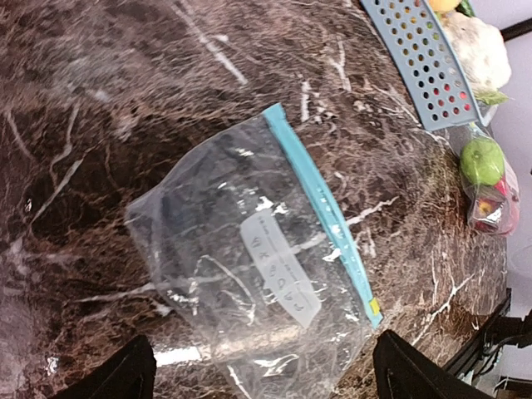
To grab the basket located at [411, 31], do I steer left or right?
Right
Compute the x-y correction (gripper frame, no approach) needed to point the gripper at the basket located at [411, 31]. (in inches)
7.0 in to the right, 6.4 in up
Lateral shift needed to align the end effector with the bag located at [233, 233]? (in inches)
0.7 in to the left
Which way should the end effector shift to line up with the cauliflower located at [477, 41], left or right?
Right
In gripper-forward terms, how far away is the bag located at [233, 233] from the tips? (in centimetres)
8.8 cm
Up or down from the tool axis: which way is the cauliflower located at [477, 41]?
Up
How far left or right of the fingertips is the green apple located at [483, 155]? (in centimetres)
32.0 cm to the right
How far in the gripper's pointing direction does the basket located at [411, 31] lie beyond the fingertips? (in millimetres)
261 mm
